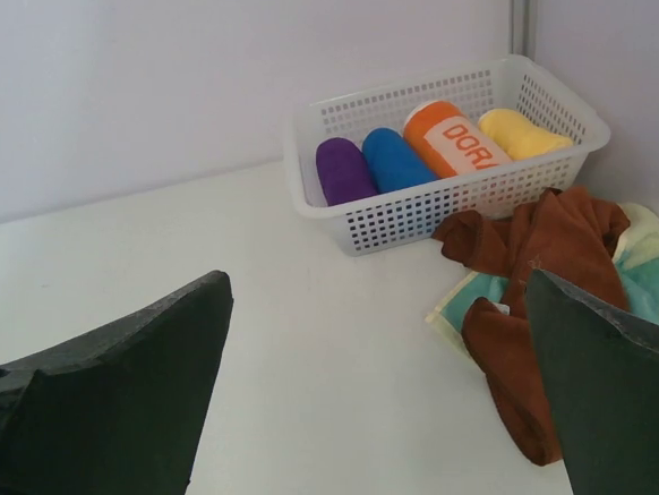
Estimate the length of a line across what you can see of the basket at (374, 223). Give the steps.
True size ≈ 34.6 cm
Opposite edges: (290, 192), (592, 110)
Size in the image = √((592 − 290)² + (192 − 110)²) = 313 px
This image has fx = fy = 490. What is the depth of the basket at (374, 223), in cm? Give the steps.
Depth = focal length × true size / size in the image = 490 × 34.6 / 313 = 54.2 cm
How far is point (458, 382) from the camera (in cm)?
43.7
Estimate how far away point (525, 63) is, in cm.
65.5
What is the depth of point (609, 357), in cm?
9.5
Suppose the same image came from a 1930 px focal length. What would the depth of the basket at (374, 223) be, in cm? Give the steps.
Depth = focal length × true size / size in the image = 1930 × 34.6 / 313 = 213.3 cm
